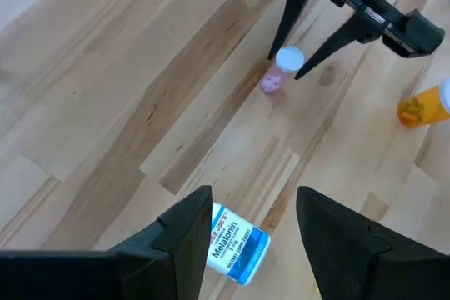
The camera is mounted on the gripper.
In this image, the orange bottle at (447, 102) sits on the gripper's right.
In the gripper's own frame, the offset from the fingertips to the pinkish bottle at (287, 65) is 38 mm right, 46 mm up and 165 mm forward.
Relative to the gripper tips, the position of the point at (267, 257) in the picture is lower.
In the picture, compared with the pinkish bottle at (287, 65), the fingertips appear lower.
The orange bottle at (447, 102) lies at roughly 288 mm from the camera.
